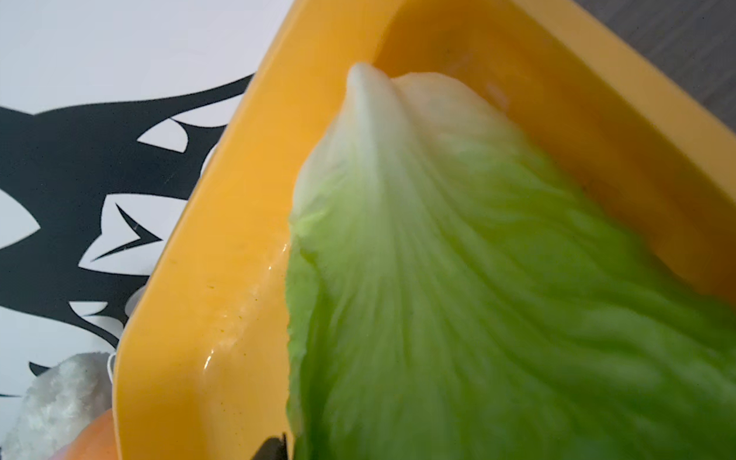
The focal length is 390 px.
### How much farther off is pixel x=13, y=251 than pixel x=246, y=263? In meters, please. Reply in plain English.
About 0.087m further away.

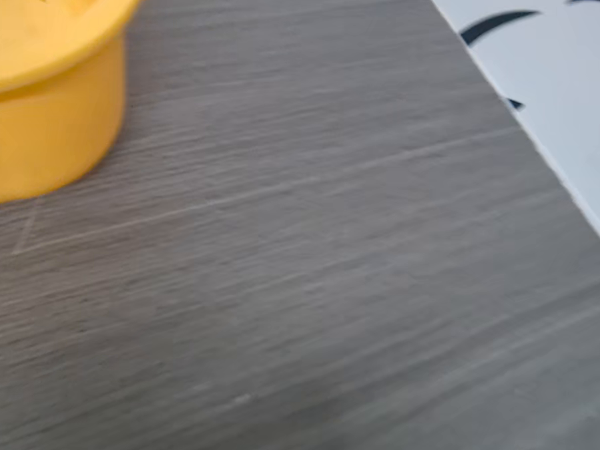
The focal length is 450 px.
### How much farther off is pixel x=468, y=69 than pixel x=62, y=326? In meters, please. Reply in plain English.
About 0.127m further away.

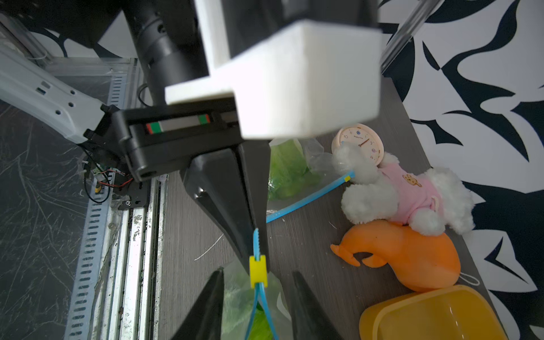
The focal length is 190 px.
### How much farther off is pixel x=430, y=138 than pixel x=224, y=267? In meters, please. Reply in plain English.
About 0.154m further away.

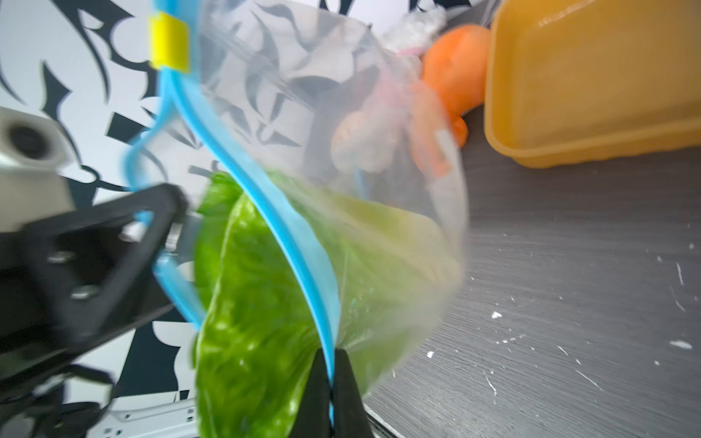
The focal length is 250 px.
### How much farther off is pixel x=555, y=244 than pixel x=121, y=223? In meters, please. Reply in plain English.
About 0.149m further away.

